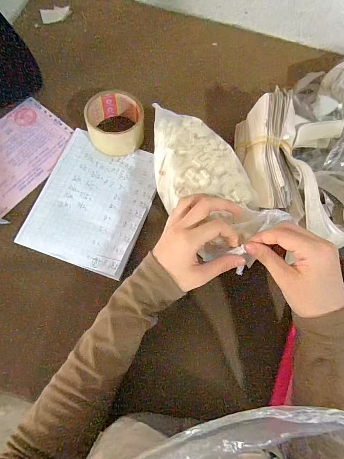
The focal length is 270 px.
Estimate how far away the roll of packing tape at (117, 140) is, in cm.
42.8
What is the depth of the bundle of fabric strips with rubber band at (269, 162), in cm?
38.3
